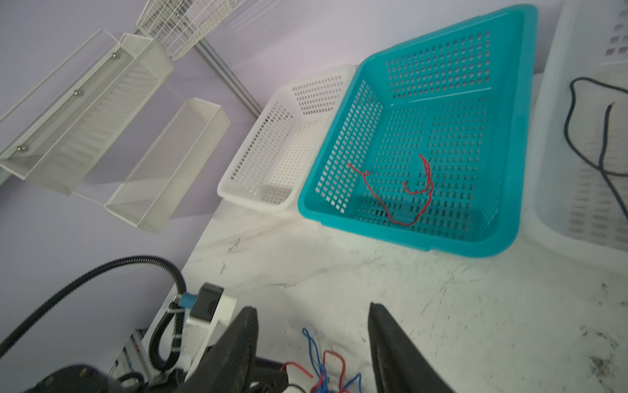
Prompt: Suppose the image is cut in two down the middle and only the left piece is saved. Is the part of the teal basket at pixel 437,100 in the saved piece?
Response: no

Prompt: If you had to point to where the teal basket at pixel 437,100 isn't, would you point right or left of centre?
Response: left

